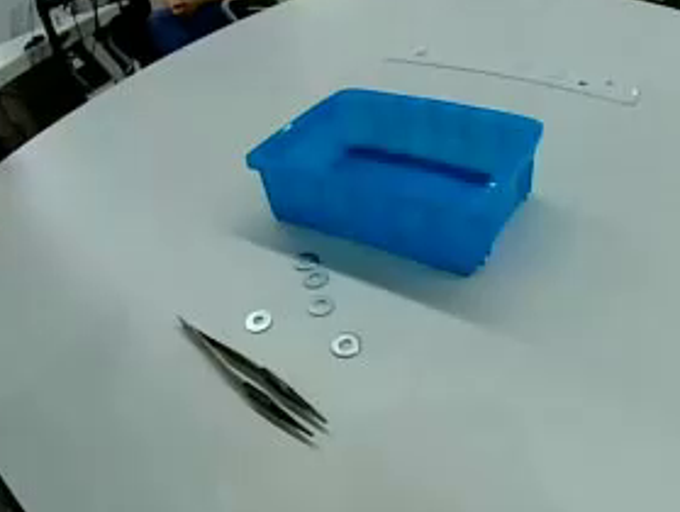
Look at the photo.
<question>What's the straight distance from the spot at pixel [213, 369] over to the spot at pixel [544, 103] (centimeters)?</question>
<answer>37.7</answer>
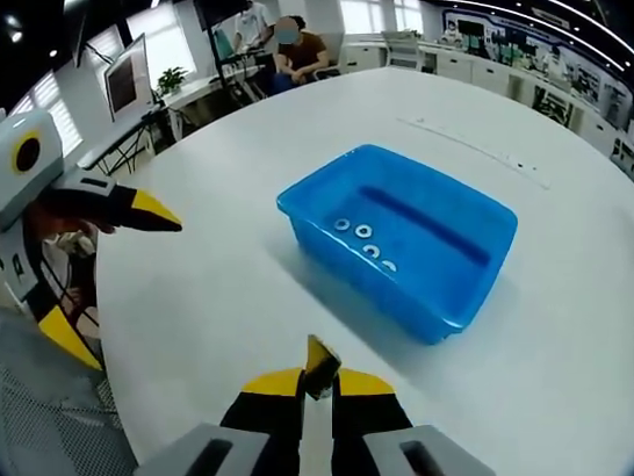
<question>What's the straight distance from the spot at pixel [312, 426] over to the spot at pixel [307, 271] (centimeters)?</question>
<answer>12.9</answer>
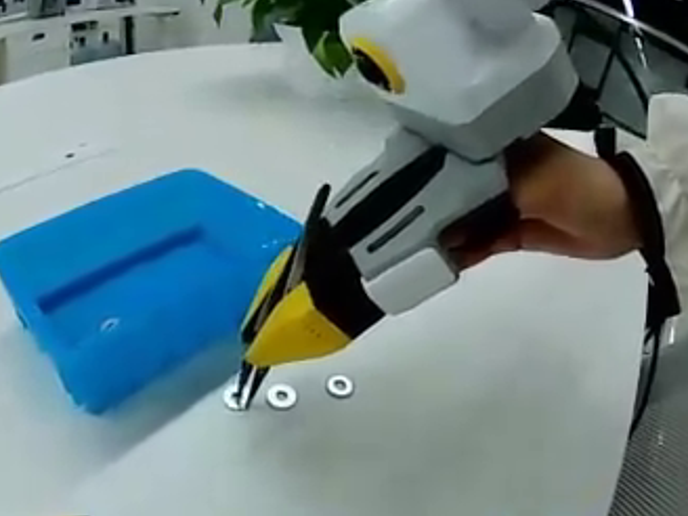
<question>What's the straight distance from the spot at pixel [363, 250] over to the spot at pixel [235, 139] (centimeters)?</question>
<answer>39.9</answer>
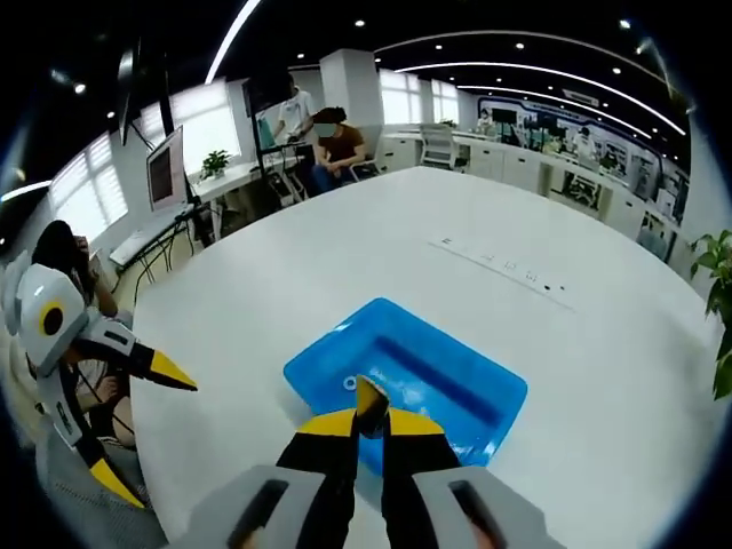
<question>What's the straight distance from the spot at pixel [413, 119] over to the spot at pixel [366, 238] (centimeters)?</question>
<answer>501.6</answer>
